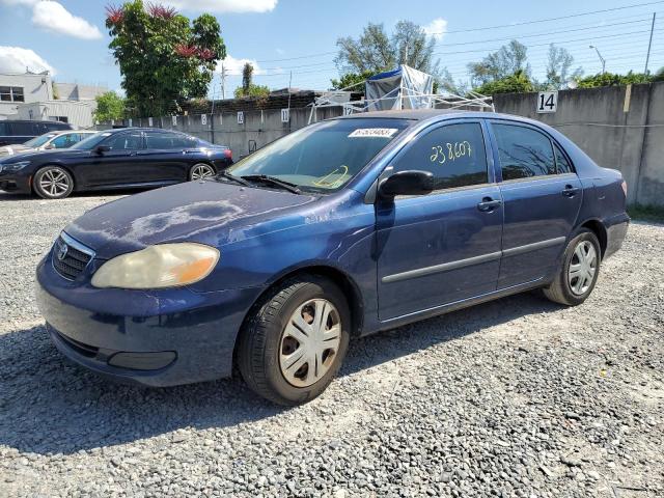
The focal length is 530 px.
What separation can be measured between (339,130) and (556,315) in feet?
7.53

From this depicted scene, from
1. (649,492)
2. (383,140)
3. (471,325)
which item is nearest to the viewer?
(649,492)

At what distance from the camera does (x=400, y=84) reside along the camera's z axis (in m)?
12.8

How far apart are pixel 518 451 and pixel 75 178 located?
10059 mm

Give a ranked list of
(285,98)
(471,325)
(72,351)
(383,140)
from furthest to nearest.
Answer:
1. (285,98)
2. (471,325)
3. (383,140)
4. (72,351)

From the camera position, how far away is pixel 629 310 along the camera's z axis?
4.39 m

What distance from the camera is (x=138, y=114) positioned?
26547 millimetres

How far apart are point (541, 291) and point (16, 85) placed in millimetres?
61751

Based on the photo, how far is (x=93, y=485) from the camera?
219 cm

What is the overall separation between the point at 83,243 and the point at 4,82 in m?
61.3

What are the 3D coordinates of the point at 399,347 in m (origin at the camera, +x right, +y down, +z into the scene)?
(0.46, 0.67, 3.63)

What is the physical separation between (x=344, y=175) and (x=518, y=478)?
72.0 inches

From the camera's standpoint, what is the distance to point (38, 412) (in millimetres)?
2707

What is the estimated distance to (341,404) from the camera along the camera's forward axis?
2.88 m

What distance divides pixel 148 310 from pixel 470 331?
7.90 ft

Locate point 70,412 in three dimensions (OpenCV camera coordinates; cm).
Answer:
(-134, 83, 272)

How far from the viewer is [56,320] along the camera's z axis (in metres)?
2.69

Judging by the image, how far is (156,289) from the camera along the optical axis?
243 centimetres

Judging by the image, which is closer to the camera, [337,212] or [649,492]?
[649,492]

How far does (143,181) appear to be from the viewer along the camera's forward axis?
10.7 meters

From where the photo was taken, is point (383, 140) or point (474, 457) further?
point (383, 140)

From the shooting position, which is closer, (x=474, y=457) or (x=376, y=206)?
(x=474, y=457)

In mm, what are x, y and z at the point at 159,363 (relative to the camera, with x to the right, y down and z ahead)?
(-807, 536, 2486)
